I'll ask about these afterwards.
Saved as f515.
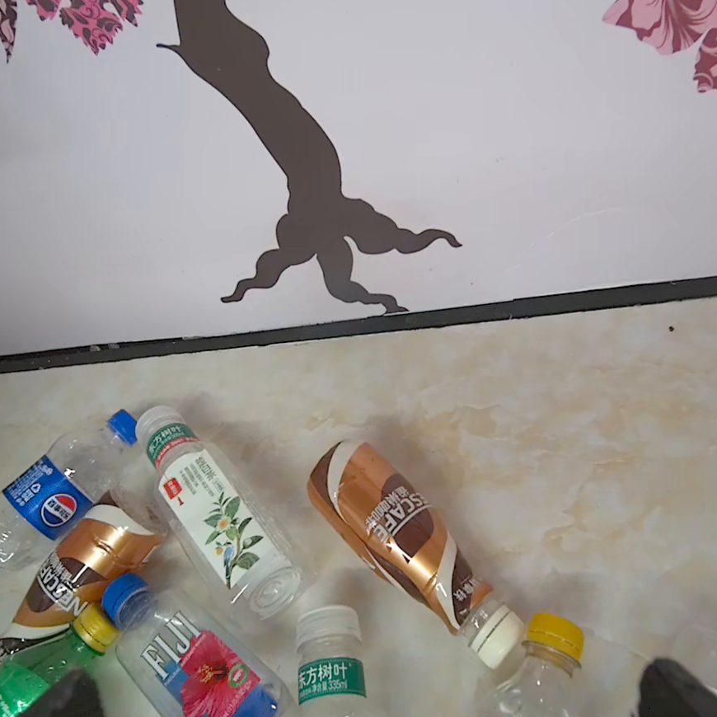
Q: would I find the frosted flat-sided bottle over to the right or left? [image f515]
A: left
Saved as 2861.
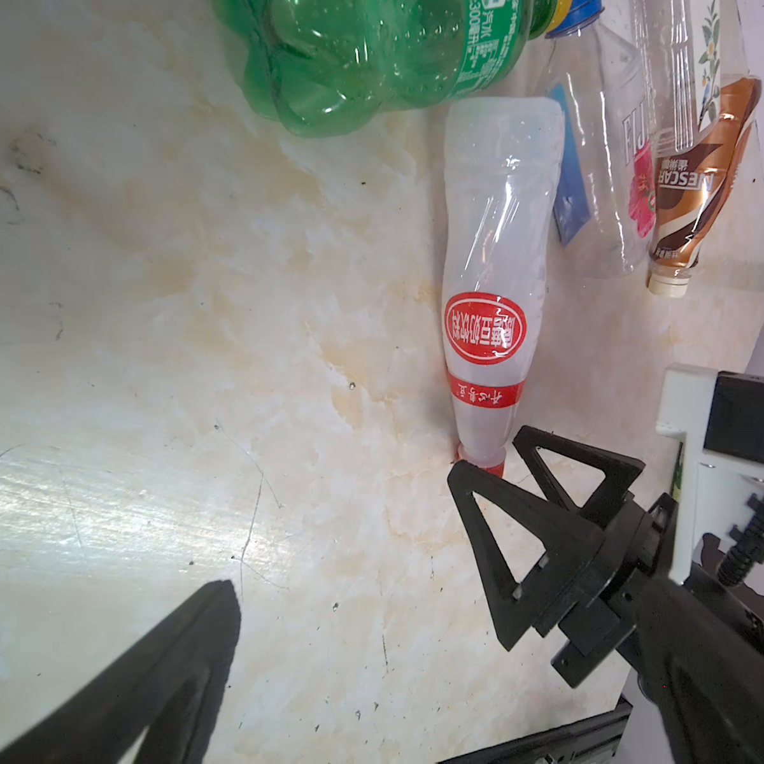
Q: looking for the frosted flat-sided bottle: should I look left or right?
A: right
